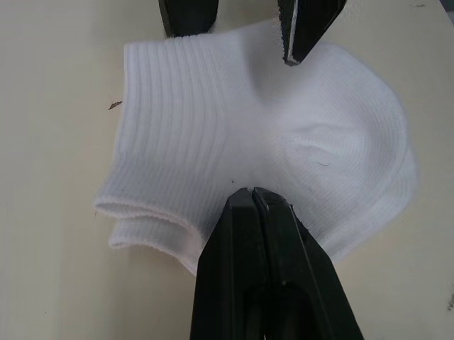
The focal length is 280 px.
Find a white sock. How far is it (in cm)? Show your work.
Location: (221, 120)
Endpoints: (114, 158), (405, 130)
Apparent size = √((405 − 114)² + (158 − 130)²) = 292 px
True size ≈ 10.6 cm
Depth = focal length × true size ÷ apparent size = 280 × 10.6 ÷ 292 = 10.2 cm
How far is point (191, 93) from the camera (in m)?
0.11
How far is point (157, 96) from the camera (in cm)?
10.3
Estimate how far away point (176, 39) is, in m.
0.12
